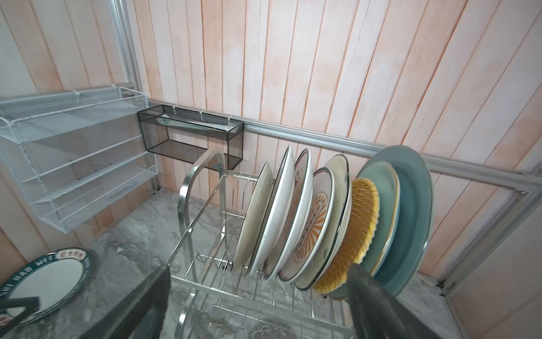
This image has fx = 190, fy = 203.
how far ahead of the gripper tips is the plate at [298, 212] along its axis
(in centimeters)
10.9 cm along the approach axis.
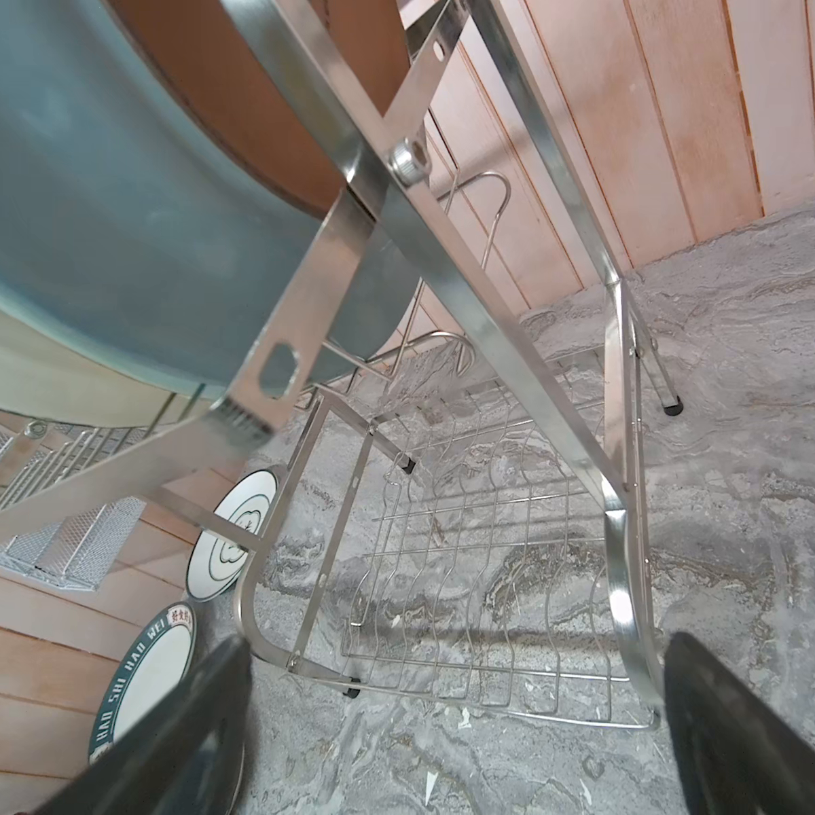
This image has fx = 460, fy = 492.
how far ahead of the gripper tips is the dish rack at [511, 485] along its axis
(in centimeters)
31.3 cm along the approach axis.
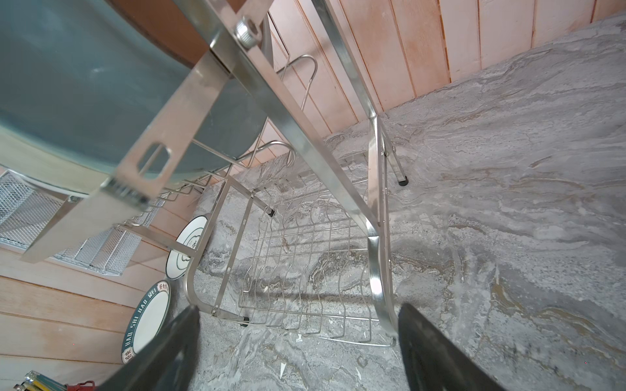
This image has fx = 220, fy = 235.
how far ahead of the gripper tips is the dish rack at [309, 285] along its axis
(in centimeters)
21.4 cm along the approach axis.
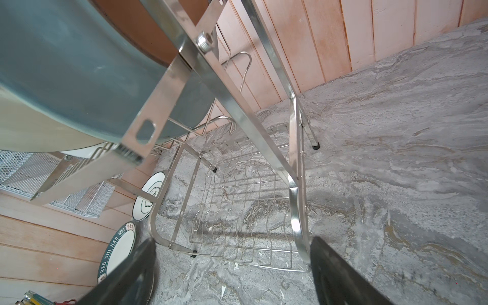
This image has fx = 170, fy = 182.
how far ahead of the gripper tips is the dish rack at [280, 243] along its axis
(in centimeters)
15.5 cm along the approach axis.
